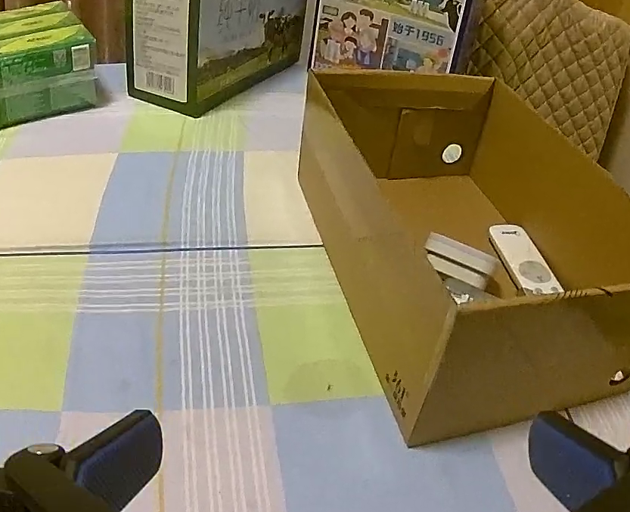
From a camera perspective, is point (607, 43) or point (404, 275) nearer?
point (404, 275)

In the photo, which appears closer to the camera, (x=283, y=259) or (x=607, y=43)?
(x=283, y=259)

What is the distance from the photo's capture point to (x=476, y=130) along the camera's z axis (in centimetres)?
61.1

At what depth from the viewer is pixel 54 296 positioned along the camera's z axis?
0.434 meters

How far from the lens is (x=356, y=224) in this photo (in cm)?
41.9

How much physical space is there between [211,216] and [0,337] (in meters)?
0.231

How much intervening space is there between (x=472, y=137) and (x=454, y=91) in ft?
0.230

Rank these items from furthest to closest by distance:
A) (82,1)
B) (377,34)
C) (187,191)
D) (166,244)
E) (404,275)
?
1. (82,1)
2. (377,34)
3. (187,191)
4. (166,244)
5. (404,275)

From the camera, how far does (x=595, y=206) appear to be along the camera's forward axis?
445mm

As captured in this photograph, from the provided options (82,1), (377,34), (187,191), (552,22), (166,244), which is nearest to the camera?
(166,244)

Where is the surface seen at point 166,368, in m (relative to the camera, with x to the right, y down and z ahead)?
(-0.108, 0.080, 0.393)

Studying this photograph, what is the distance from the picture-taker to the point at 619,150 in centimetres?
102.3

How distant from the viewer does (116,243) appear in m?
0.495

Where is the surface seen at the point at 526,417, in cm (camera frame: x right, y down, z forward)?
(15.2, 11.6, 37.7)

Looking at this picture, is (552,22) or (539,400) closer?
(539,400)

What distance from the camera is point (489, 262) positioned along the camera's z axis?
44.0cm

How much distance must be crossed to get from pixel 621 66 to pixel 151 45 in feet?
2.633

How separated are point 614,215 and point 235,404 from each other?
0.336m

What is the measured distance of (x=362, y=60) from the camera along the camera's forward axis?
31.33 inches

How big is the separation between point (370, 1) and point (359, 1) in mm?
18

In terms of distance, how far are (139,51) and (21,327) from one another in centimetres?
42.0

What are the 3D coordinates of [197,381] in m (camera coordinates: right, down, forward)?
(-0.083, 0.088, 0.387)

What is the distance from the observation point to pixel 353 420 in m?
0.374
